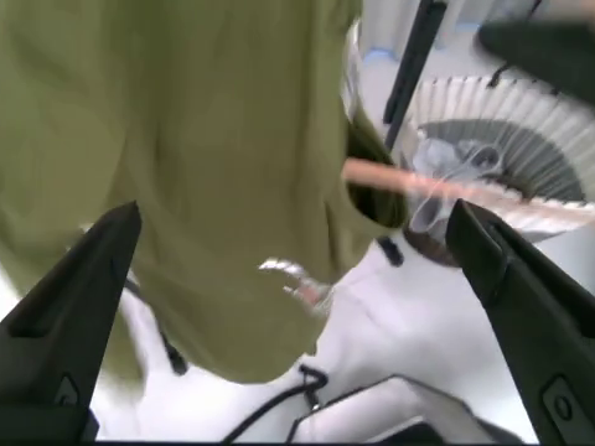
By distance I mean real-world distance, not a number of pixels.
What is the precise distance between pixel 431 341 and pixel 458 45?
1248mm

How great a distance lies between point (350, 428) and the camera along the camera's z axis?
853 millimetres

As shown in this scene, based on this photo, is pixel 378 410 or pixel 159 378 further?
pixel 159 378

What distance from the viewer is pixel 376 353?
115.4 centimetres

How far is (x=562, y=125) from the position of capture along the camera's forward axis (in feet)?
3.39

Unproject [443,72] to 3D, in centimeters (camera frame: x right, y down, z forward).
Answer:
(57.8, -60.2, 165.3)

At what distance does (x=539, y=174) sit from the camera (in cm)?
115.0

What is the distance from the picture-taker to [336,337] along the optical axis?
3.839ft

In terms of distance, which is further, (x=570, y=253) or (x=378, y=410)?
(x=570, y=253)

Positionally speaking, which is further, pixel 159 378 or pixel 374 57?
pixel 374 57

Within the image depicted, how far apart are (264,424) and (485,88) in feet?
3.37

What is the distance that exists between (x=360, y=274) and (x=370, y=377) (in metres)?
0.30

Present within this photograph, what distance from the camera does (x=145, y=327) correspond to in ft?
3.79

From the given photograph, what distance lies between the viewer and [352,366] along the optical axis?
1.14m

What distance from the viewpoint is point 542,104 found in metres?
1.02

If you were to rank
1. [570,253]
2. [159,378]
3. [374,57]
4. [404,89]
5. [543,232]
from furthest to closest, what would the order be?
1. [374,57]
2. [570,253]
3. [159,378]
4. [543,232]
5. [404,89]

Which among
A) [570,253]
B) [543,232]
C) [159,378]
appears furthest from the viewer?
[570,253]

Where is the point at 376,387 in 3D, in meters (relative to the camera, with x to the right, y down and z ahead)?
(0.170, 0.358, 0.887)

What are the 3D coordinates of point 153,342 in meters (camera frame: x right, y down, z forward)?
(-0.424, 0.352, 1.141)

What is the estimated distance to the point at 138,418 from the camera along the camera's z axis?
3.454ft

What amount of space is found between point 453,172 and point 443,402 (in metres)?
0.49

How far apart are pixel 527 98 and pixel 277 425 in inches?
41.11

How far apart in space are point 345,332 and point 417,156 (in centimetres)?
55.1
